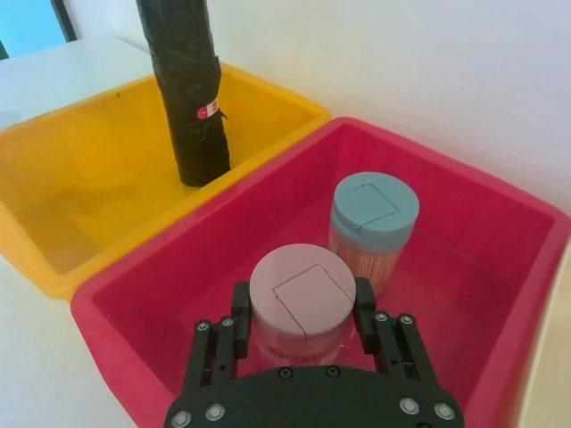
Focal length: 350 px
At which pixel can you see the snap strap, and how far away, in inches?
This photo doesn't show any snap strap.
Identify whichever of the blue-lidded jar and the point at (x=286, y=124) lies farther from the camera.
The point at (x=286, y=124), I'd say.
